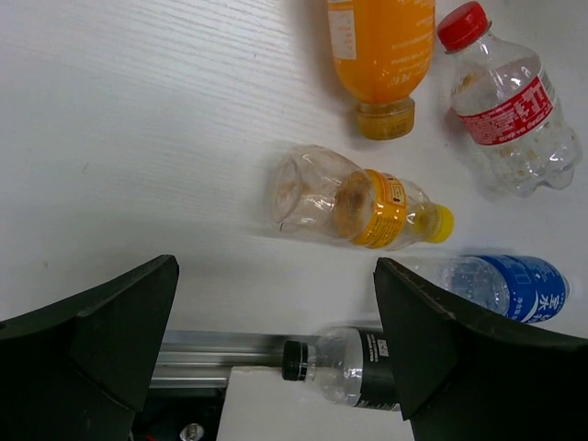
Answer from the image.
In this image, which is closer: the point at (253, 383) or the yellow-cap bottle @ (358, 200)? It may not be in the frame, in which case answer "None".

Between the point at (253, 383) and the yellow-cap bottle @ (358, 200), the lens is nearest to the yellow-cap bottle @ (358, 200).

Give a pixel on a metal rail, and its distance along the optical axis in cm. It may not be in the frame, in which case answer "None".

(211, 355), 30 cm

